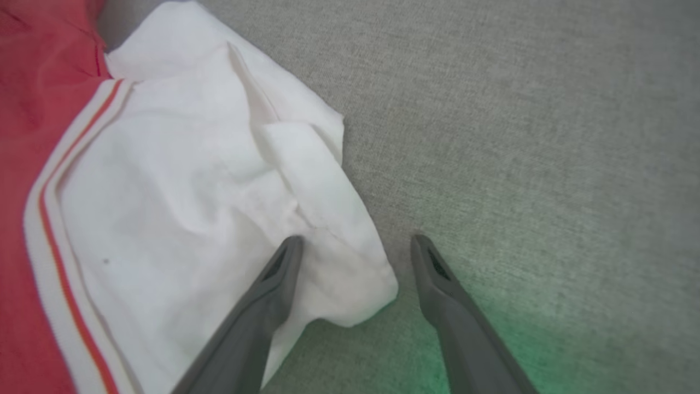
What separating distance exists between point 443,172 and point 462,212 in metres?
0.017

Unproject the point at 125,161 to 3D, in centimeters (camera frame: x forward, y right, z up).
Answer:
(10.1, -8.6, 1.4)

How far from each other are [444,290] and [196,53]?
0.132 meters

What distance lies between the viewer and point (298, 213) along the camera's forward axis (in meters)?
0.096

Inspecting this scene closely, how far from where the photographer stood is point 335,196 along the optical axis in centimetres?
9.5

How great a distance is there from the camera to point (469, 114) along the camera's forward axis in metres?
0.110

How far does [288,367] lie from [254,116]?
0.296 feet

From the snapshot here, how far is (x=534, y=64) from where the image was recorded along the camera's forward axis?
11.5cm

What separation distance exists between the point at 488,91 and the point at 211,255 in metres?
0.125

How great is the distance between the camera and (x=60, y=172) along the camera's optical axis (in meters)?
0.105

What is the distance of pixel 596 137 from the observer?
0.333 ft

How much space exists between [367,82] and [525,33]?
7.8 centimetres

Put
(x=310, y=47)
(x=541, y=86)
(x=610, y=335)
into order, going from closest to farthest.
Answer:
1. (x=610, y=335)
2. (x=541, y=86)
3. (x=310, y=47)

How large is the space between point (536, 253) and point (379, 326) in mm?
59

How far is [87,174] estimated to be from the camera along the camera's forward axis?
103 millimetres

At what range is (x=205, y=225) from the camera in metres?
0.093

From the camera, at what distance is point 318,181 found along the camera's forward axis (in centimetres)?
9.6

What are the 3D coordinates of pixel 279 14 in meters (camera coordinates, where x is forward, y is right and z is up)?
(0.143, -0.038, 0.099)

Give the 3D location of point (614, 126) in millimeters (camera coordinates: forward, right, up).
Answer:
(102, 105, 28)

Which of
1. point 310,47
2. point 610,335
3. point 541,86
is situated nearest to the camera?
point 610,335

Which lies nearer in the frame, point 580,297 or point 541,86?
point 580,297

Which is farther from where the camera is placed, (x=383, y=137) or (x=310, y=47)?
(x=310, y=47)

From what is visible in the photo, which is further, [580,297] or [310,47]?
[310,47]
